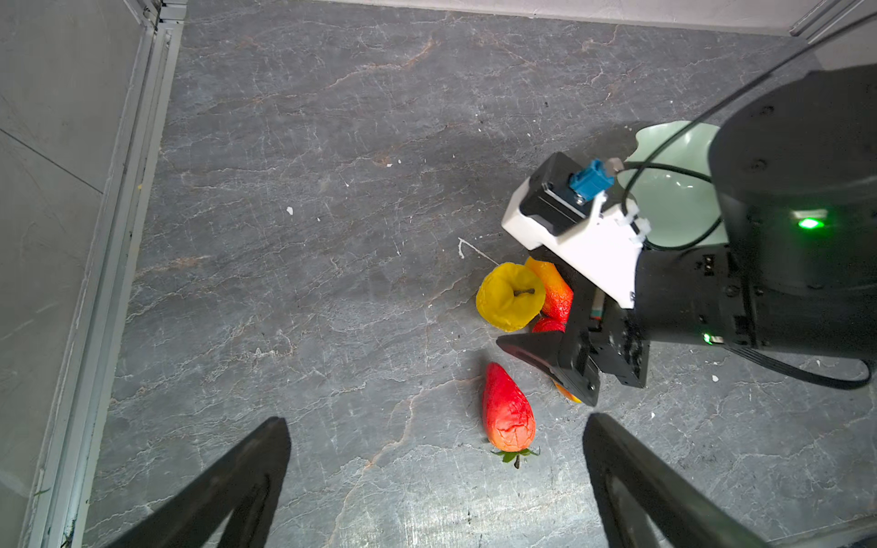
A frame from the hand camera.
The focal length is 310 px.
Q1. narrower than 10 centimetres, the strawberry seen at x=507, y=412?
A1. yes

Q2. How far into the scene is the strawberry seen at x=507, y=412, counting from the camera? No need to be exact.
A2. Roughly 28 centimetres.

